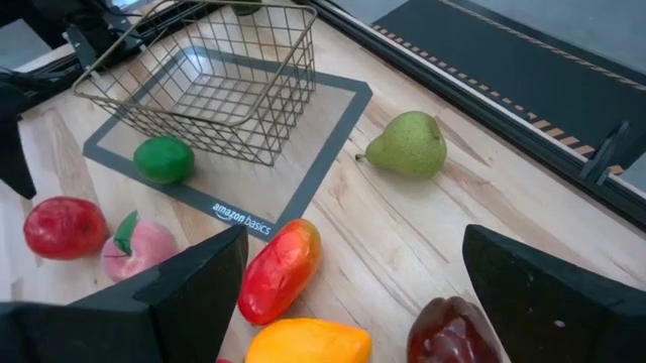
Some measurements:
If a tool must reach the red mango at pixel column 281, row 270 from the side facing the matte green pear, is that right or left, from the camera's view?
Right.

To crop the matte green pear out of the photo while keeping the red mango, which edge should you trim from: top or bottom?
Top.

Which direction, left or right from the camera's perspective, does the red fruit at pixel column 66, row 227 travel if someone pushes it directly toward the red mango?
Right.

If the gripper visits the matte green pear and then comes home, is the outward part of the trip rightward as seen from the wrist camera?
Yes.

